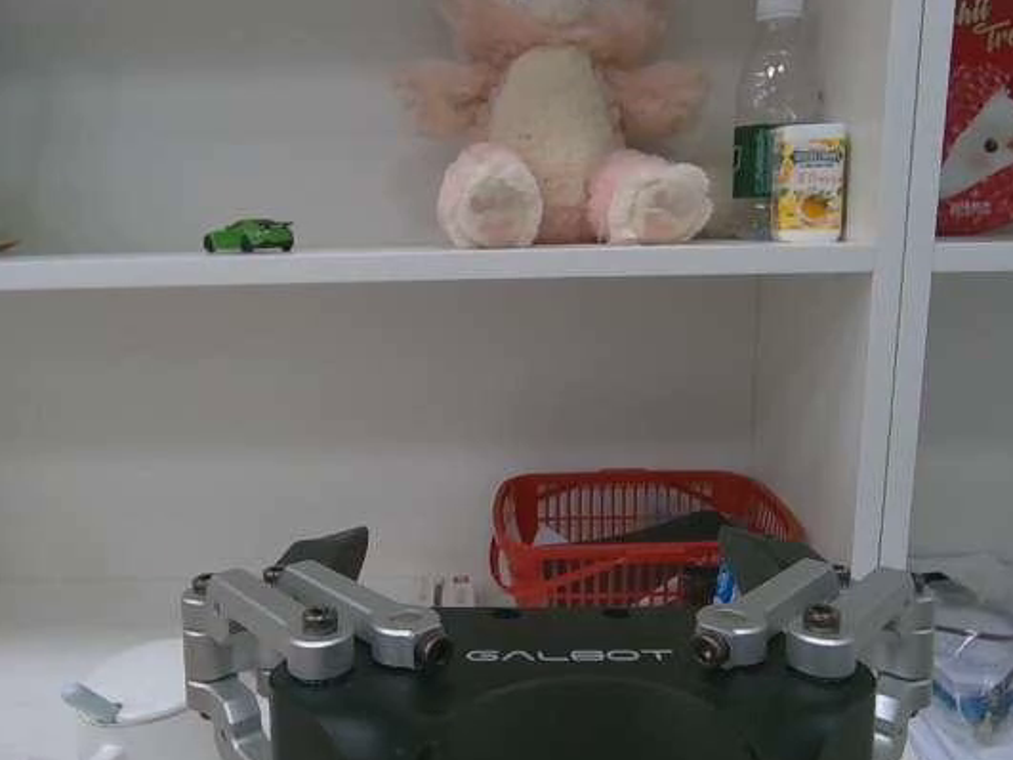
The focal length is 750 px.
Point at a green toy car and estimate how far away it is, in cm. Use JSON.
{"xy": [247, 235], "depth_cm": 54.5}
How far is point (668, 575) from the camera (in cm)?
58.7
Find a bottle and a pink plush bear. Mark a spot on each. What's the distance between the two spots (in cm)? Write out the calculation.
Bottle: at (777, 90), depth ≈ 54.7 cm
Pink plush bear: at (556, 16), depth ≈ 57.0 cm
Offset across the image ≈ 17.3 cm
Depth offset = 57.0 - 54.7 = 2.3 cm
Total distance = sqrt(offset across the image^2 + depth offset^2) = sqrt(17.3^2 + 2.3^2) = 17.5 cm
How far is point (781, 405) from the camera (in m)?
0.663
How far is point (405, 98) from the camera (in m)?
0.591
